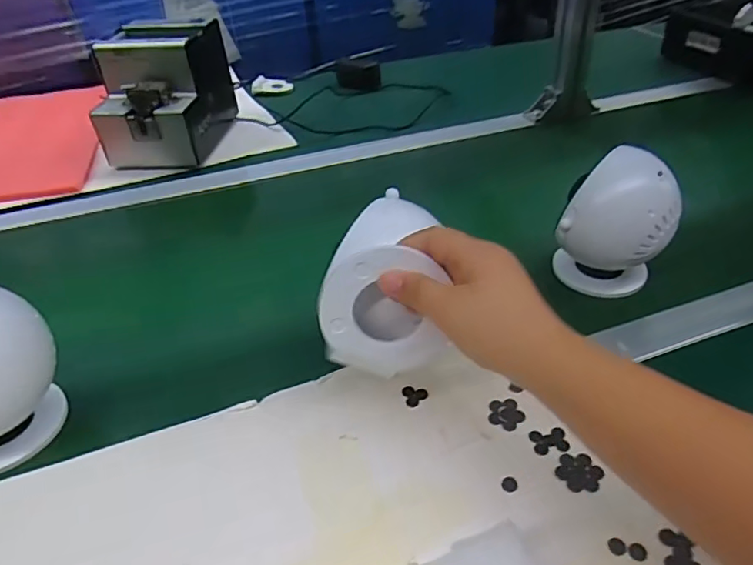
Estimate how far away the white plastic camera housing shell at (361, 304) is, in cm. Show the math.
Edge pixels: (389, 187), (388, 378)
Actual size ~ 13.0 cm
Size in the image = sqrt((389 - 388)**2 + (378 - 187)**2) = 191 px
Focal length ~ 560 px
Distance from the camera = focal length * actual size / size in the image = 560 * 13.0 / 191 = 38.1 cm
